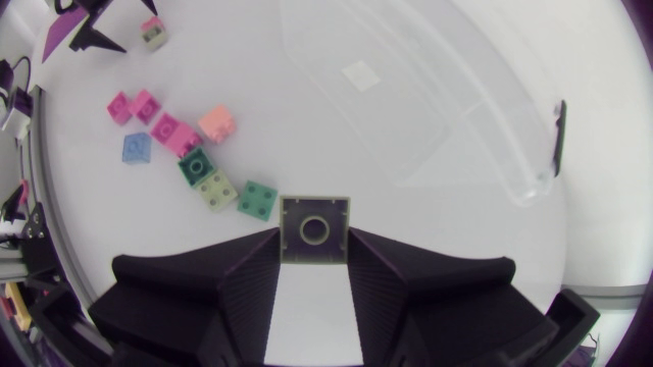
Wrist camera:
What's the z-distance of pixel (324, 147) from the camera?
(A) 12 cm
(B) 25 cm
B
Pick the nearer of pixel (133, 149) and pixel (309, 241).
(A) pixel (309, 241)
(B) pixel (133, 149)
A
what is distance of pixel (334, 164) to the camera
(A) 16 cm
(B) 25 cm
B
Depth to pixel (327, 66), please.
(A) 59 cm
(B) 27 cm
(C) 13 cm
B
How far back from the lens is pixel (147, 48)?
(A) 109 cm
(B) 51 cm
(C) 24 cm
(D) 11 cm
C
